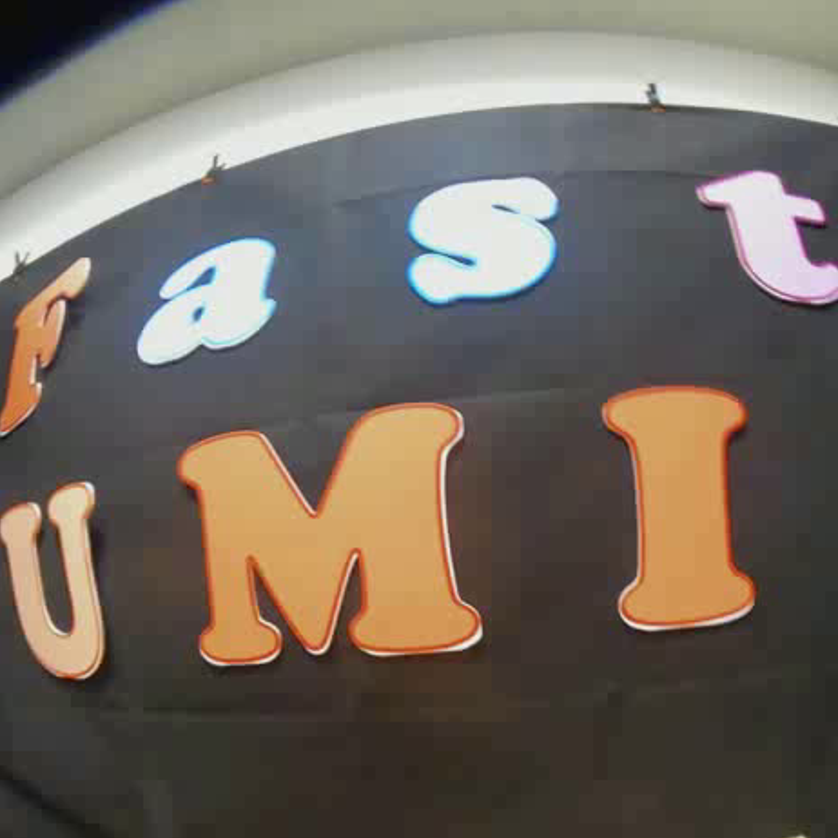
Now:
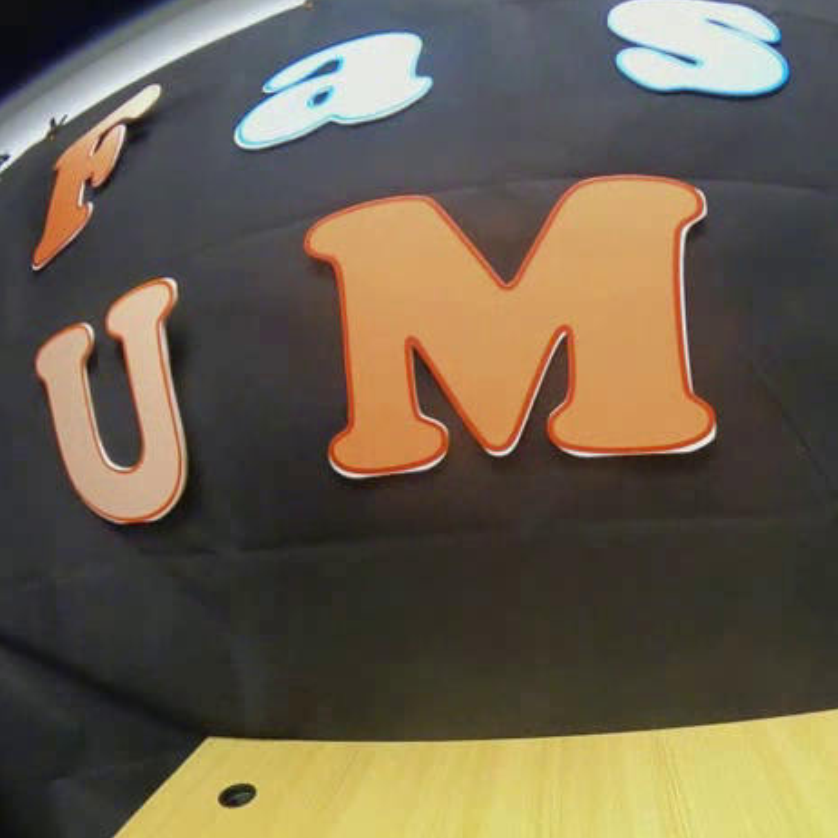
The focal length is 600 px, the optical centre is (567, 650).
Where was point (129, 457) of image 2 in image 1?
[65, 625]
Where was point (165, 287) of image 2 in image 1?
[86, 490]
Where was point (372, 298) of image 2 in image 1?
[223, 521]
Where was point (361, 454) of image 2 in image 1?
[221, 647]
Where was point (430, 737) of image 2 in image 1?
out of view
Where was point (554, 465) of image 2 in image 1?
[359, 660]
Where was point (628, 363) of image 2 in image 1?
[405, 578]
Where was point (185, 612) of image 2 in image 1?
[105, 756]
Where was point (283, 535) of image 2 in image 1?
[172, 704]
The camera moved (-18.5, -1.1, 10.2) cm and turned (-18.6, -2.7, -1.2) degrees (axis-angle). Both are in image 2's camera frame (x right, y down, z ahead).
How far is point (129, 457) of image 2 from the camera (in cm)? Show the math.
Same point in image 1: (65, 625)
Lens distortion: too large to triangulate
Estimated depth ~ 49.5 cm
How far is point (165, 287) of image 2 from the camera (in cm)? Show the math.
Same point in image 1: (86, 490)
Lens distortion: too large to triangulate
Estimated depth ~ 38.2 cm
